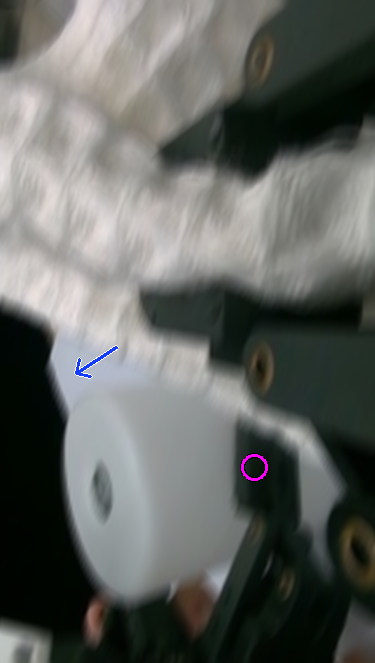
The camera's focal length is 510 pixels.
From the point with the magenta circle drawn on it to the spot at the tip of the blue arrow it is 16 inches.
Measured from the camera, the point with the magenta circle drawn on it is 7 inches away.
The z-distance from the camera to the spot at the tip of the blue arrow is 22 inches.
